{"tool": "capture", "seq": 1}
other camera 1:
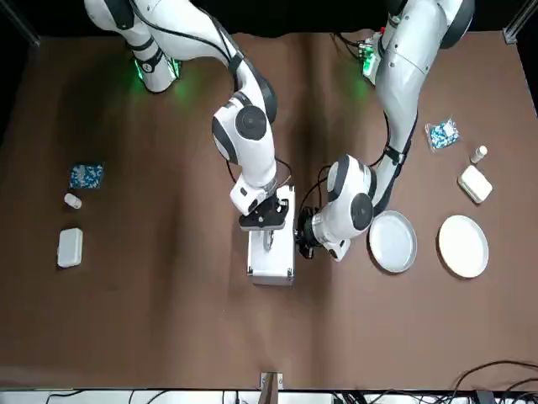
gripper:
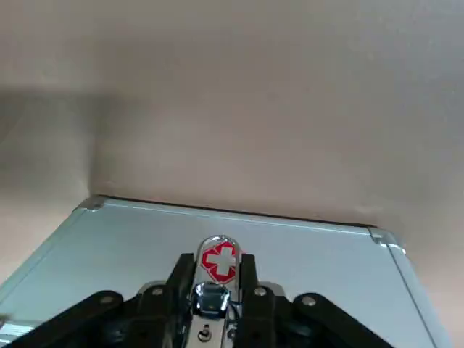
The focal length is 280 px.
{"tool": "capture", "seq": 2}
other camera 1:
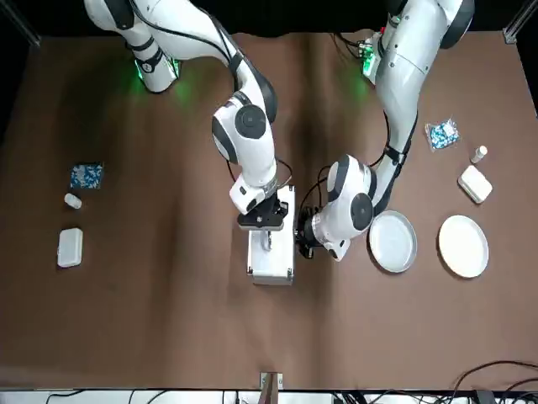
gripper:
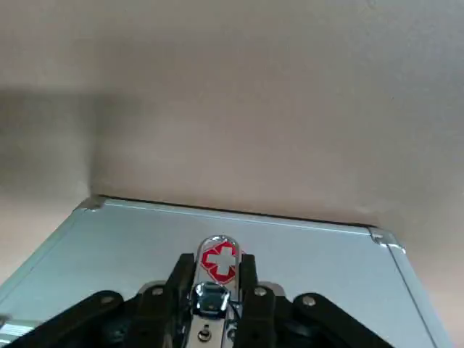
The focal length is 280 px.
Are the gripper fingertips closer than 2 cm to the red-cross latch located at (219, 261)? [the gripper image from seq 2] Yep
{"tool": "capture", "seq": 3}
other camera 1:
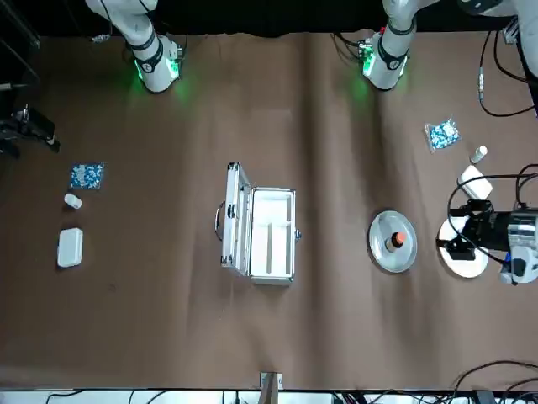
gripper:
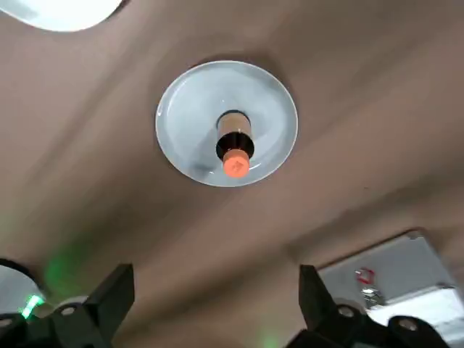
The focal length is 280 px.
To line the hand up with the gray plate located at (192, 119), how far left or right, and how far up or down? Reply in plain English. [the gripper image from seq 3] In its own frame, the gripper should go toward the gray plate located at (192, 119) by 4.9 cm left and 9.9 cm up.
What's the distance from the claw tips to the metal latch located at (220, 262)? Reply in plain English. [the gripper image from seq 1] Straight-line range from the fingertips to the metal latch located at (220, 262): 0.8 cm.
